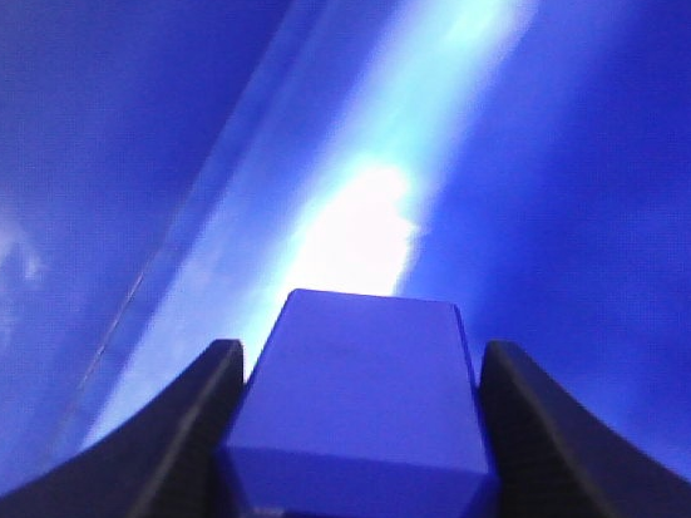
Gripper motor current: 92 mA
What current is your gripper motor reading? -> 92 mA
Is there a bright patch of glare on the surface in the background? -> Yes, there is a bright patch of glare on the background surface.
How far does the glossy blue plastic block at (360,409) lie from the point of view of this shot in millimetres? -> 100 mm
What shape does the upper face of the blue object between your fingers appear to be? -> It looks four-sided, roughly like a trapezoid.
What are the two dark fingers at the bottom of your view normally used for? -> They are normally used for gripping and holding objects.
